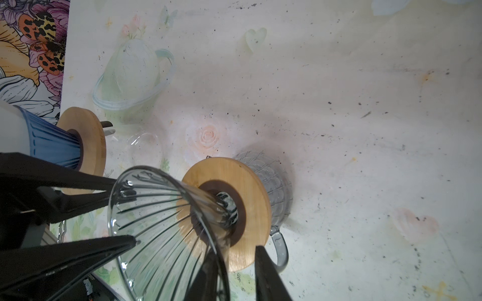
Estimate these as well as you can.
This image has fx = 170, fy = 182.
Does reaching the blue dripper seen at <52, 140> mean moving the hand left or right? Relative to my fingers, the blue dripper seen at <52, 140> is on my left.
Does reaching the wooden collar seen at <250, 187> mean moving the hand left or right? Relative to my fingers, the wooden collar seen at <250, 187> is on my right.
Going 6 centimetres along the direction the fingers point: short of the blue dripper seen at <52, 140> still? yes
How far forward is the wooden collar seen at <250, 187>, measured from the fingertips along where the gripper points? Along the tool axis, the wooden collar seen at <250, 187> sits beyond the tool tip by 2.3 inches.
